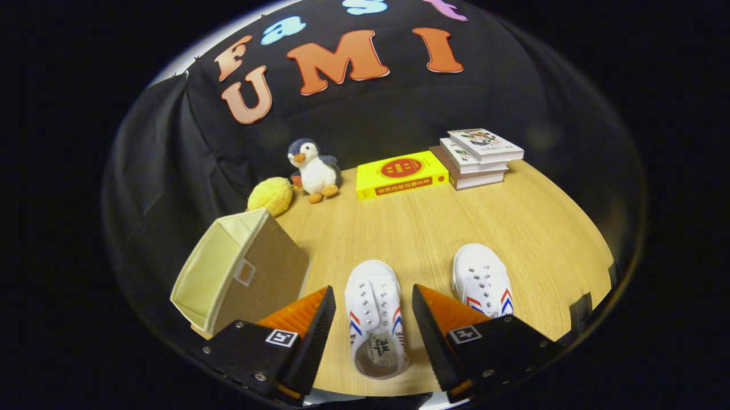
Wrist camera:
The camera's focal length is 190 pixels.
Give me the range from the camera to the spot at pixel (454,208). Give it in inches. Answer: About 16.2 inches.
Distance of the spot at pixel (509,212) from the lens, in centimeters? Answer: About 34.6 centimeters.
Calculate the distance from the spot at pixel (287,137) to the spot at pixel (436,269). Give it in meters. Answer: About 0.824 meters.
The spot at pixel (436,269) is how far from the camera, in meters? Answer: About 0.295 meters.
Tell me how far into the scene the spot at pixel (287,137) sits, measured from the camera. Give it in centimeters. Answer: About 72.5 centimeters.
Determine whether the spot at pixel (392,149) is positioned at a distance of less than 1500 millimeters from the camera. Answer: Yes.
